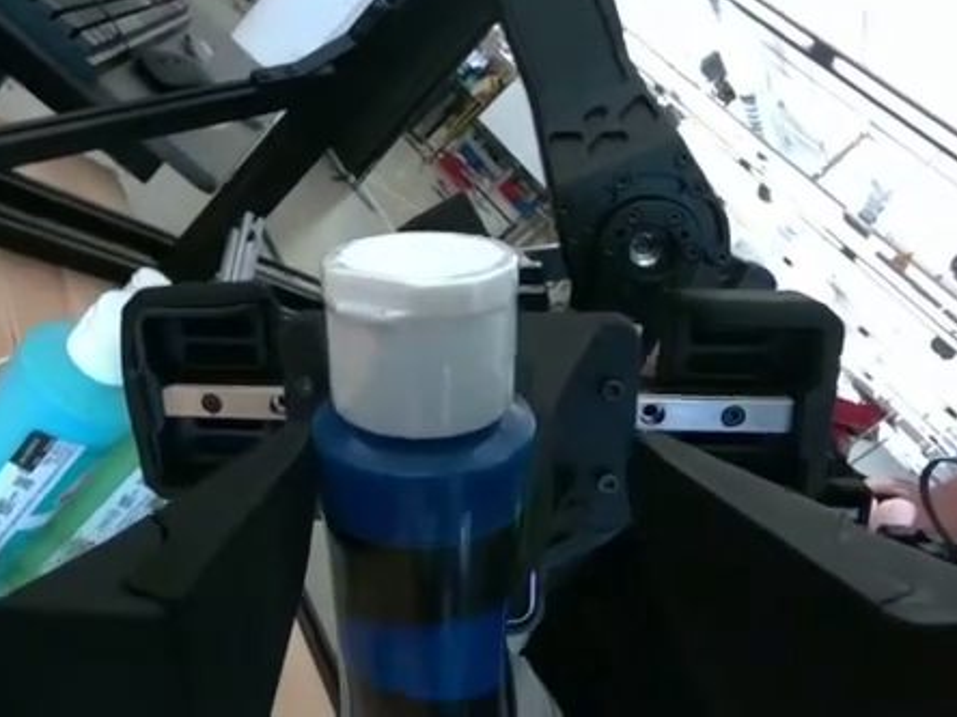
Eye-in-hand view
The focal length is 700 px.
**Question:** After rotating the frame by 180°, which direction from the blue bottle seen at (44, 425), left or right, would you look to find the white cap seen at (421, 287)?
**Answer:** left

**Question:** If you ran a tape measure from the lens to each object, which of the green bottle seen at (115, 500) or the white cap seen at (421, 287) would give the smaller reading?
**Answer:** the white cap

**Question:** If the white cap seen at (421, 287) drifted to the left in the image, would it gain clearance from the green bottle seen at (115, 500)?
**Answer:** no

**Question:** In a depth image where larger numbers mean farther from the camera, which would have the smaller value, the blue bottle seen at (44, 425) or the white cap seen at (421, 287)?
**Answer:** the white cap

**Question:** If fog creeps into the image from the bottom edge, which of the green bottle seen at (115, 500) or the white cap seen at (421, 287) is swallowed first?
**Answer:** the green bottle

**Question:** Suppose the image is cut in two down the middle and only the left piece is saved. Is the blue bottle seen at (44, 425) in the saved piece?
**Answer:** yes

